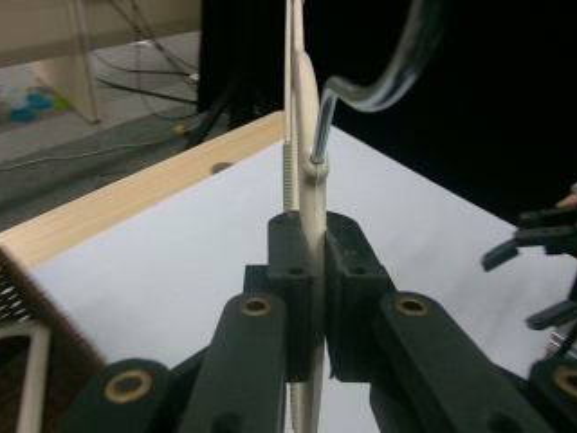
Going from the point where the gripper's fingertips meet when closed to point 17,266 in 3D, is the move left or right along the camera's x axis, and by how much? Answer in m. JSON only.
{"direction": "left", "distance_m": 0.226}

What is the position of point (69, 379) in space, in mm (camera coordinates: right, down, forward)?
(-203, 151, 354)

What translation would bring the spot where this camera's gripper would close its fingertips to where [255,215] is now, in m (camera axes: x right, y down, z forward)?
(-0.055, -0.009, 0.453)

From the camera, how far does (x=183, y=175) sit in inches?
24.89

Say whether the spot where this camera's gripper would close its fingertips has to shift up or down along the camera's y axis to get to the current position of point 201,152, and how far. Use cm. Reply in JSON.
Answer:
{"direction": "up", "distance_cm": 12.0}

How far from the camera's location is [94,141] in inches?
67.02

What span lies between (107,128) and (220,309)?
161.8 centimetres

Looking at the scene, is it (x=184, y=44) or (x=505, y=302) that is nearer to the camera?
(x=505, y=302)

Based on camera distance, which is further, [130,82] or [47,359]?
[130,82]

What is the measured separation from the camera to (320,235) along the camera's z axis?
0.107m

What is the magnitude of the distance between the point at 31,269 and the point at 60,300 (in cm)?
6.0

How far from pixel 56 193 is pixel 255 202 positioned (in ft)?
3.934

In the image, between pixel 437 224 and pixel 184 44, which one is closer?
pixel 437 224

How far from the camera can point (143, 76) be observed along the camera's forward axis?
2.173m

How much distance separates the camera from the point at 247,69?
1.552 m

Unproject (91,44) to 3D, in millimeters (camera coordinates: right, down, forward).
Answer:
(-808, -705, 1567)

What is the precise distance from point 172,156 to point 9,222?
2.198 ft

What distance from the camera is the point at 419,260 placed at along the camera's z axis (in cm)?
55.7

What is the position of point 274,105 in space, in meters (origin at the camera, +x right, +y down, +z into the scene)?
(-0.058, -0.464, 1.634)

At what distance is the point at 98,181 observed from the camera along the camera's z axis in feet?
5.031

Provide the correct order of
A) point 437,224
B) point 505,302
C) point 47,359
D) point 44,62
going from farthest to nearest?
point 44,62, point 437,224, point 505,302, point 47,359

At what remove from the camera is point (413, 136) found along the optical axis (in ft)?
3.949

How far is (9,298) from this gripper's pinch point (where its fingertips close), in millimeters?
360

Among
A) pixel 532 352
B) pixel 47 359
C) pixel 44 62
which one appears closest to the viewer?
pixel 47 359

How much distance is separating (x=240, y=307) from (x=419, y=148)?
4.015 ft

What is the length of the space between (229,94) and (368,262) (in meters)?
1.624

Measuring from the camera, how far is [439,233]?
1.981ft
